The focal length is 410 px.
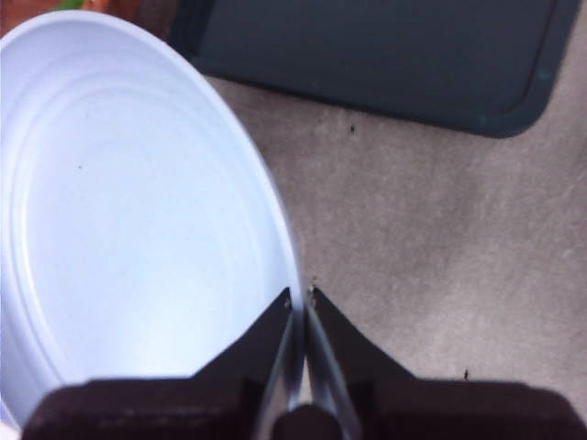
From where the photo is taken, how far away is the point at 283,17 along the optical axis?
301 mm

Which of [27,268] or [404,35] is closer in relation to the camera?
[27,268]

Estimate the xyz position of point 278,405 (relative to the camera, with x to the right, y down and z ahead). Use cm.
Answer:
(-0.5, 4.3, 9.5)

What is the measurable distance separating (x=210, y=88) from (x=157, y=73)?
35 mm

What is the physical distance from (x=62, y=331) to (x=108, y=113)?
109mm

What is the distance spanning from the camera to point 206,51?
0.32m

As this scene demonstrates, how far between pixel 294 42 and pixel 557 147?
18.3 centimetres

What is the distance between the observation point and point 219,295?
16.3 centimetres

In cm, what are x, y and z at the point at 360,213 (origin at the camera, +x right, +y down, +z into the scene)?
(3.9, -0.4, 27.1)

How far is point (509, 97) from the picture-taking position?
250mm

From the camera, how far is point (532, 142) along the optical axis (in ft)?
0.81

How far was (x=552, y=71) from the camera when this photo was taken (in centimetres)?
24.3

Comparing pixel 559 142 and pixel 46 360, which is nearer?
pixel 46 360

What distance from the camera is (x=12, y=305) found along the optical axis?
201mm

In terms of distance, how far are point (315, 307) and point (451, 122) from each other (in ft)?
0.62

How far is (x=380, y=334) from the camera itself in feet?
0.85

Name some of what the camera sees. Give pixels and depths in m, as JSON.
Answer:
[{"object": "blue plate", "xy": [138, 221], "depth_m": 0.175}]
